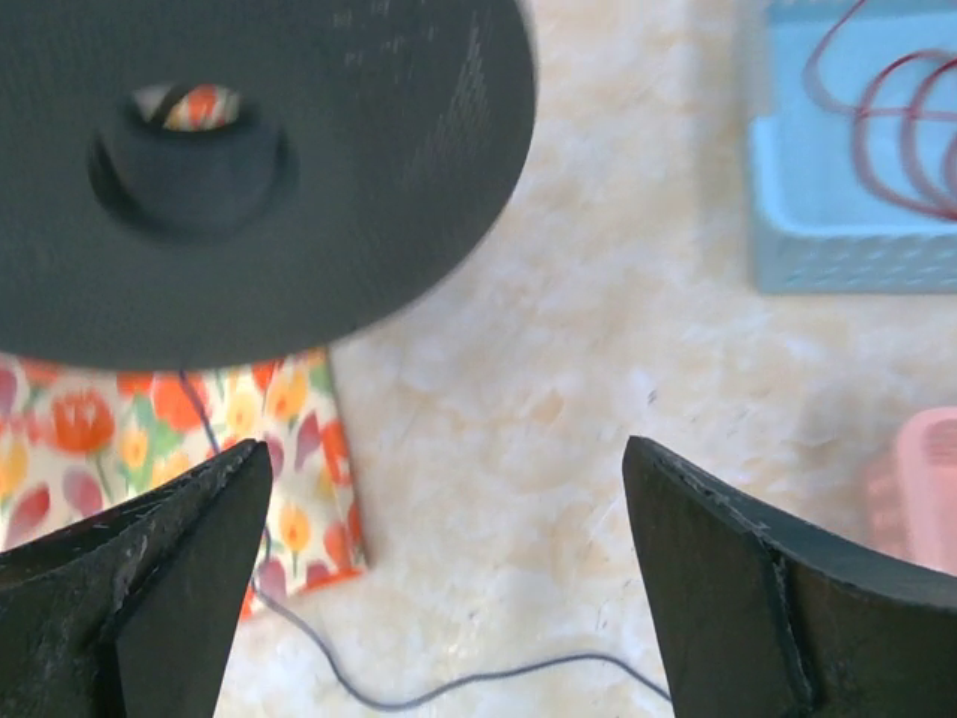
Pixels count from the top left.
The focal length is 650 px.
How far is it from the fingertips to the spool @ 175,151?
About 10.9 cm from the spool @ 175,151.

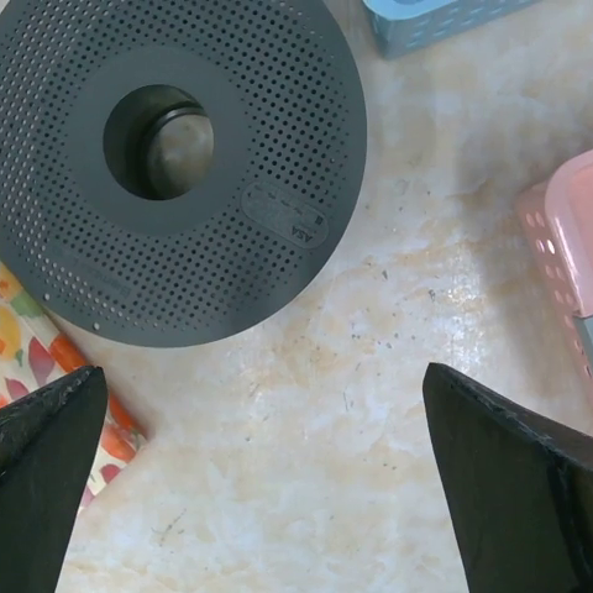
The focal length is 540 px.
How far is it from the fingertips to the pink basket @ 557,247?
About 15.2 cm from the pink basket @ 557,247.

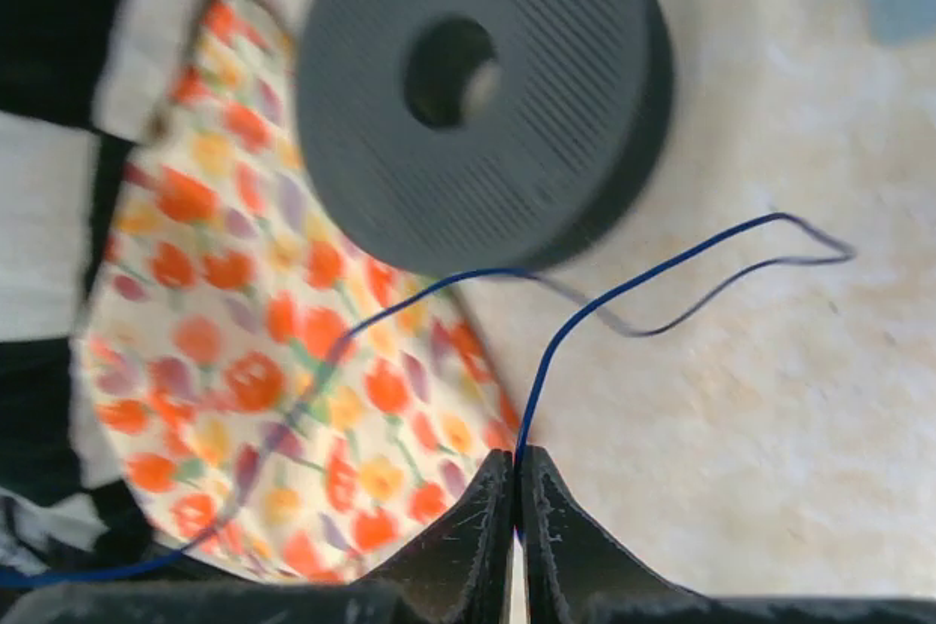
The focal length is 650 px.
How far is it from the fingertips to the floral cloth @ 260,379?
About 33.9 cm from the floral cloth @ 260,379.

